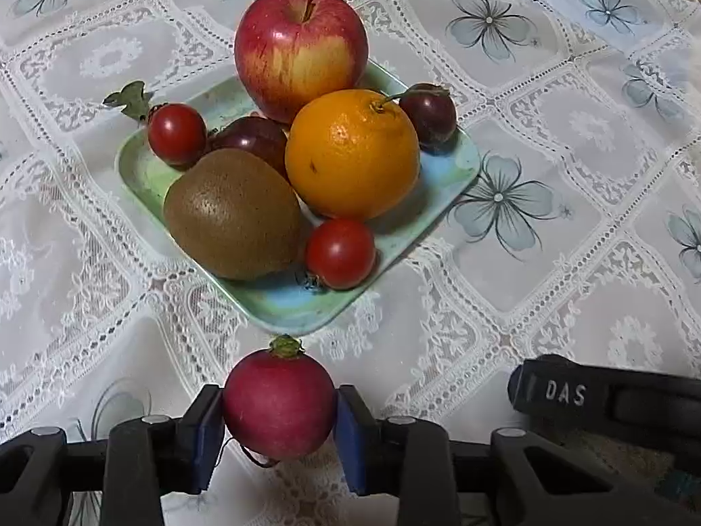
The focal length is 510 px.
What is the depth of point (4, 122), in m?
0.28
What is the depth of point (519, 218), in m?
0.28
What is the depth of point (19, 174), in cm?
25.4
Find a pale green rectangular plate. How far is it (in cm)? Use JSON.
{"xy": [283, 304], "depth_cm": 23.7}
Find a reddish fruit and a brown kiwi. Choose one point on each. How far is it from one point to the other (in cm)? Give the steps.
Reddish fruit: pixel (276, 395), depth ≈ 13.3 cm
Brown kiwi: pixel (231, 212), depth ≈ 21.1 cm
Difference in the image plane ≈ 6.3 cm
Depth difference = 21.1 - 13.3 = 7.8 cm
Total distance = √(difference in the image plane² + depth difference²) = √(6.3² + 7.8²) = 10.0 cm
